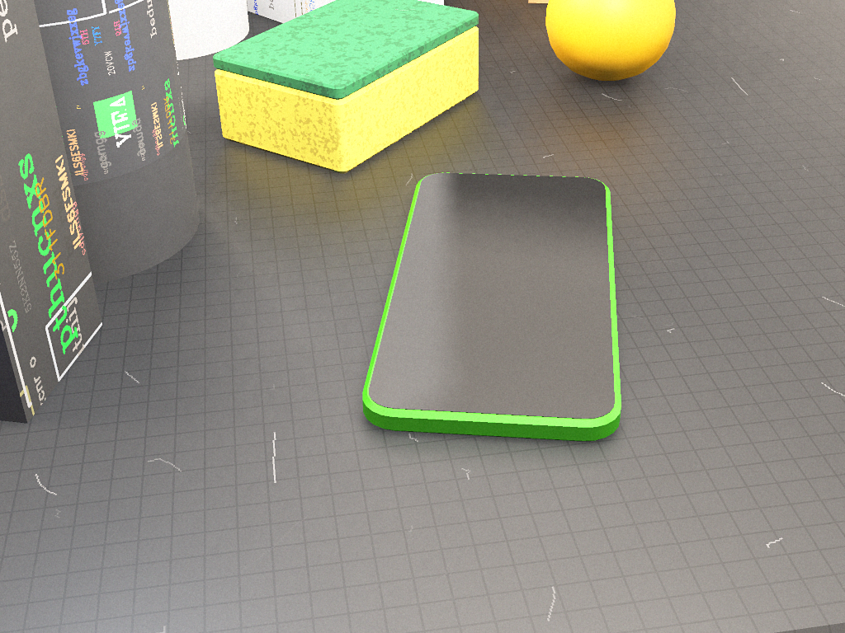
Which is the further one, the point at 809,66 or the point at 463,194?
the point at 809,66

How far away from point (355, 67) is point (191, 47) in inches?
6.30

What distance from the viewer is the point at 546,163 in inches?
19.33

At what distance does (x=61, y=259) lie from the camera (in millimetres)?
358

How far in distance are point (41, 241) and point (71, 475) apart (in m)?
0.073

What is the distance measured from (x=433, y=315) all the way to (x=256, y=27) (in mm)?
328

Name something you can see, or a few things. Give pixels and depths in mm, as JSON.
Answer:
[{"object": "sponge", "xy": [346, 79], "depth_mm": 469}]

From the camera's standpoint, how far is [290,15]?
641 mm

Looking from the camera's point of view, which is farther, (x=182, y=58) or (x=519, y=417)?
(x=182, y=58)

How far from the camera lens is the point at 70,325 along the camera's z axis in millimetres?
368

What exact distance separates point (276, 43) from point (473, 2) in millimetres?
204

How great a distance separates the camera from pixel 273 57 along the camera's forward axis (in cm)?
49.3

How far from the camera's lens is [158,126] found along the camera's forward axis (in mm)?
406

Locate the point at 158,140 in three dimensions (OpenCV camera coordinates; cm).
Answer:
(-9.5, -6.3, 40.7)

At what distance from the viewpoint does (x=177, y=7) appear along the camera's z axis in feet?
1.936

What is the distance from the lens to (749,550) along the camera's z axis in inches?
11.69

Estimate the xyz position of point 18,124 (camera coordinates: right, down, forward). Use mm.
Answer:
(-116, -55, 326)
